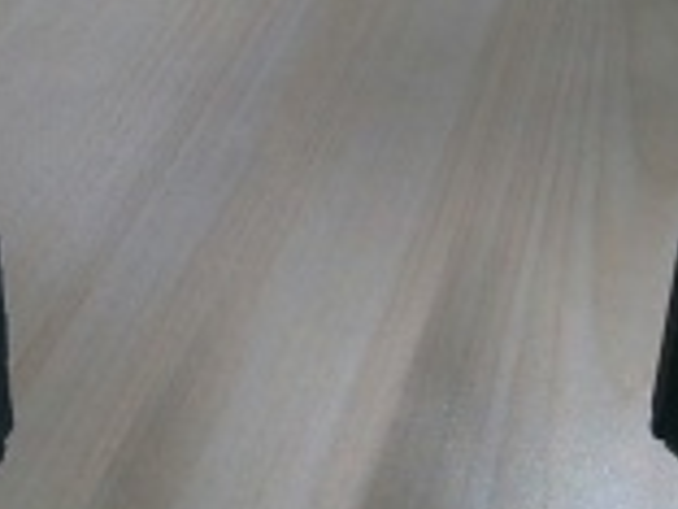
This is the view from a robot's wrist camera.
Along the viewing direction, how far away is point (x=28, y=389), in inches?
Somewhere near 5.2 inches.
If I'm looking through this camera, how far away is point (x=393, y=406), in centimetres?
The camera is 14.0 centimetres from point (x=393, y=406).
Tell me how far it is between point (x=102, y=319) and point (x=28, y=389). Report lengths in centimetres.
Looks like 1.5 centimetres.
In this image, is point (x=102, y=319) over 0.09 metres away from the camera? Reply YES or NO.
YES
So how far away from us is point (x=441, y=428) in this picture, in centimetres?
Depth: 14.0 centimetres.
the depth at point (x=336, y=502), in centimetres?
13.1 centimetres.
